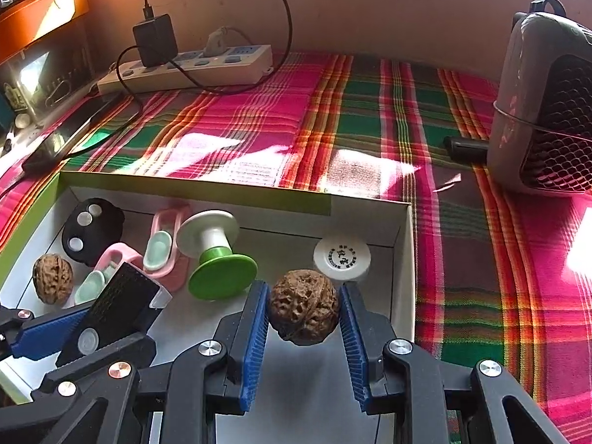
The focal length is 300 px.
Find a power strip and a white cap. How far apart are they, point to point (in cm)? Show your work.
Power strip: pixel (241, 65), depth ≈ 29.8 cm
White cap: pixel (342, 258), depth ≈ 13.5 cm
Gap across the image ≈ 20.1 cm
Depth gap = 29.8 - 13.5 = 16.3 cm
Straight-line distance = sqrt(gap across the image^2 + depth gap^2) = sqrt(20.1^2 + 16.3^2) = 25.9 cm
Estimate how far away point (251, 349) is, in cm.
8.0
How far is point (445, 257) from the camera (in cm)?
15.6
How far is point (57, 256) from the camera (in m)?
0.140
